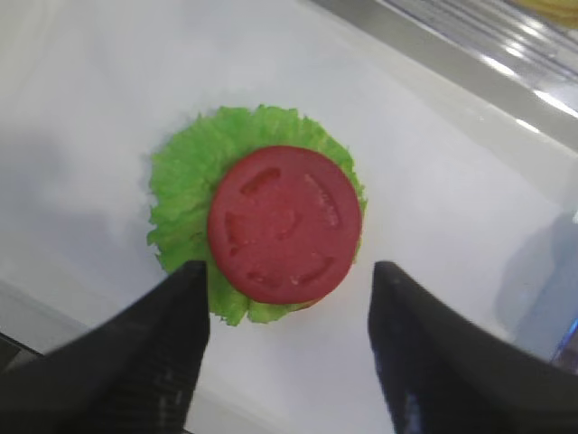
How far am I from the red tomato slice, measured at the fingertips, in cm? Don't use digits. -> ten centimetres
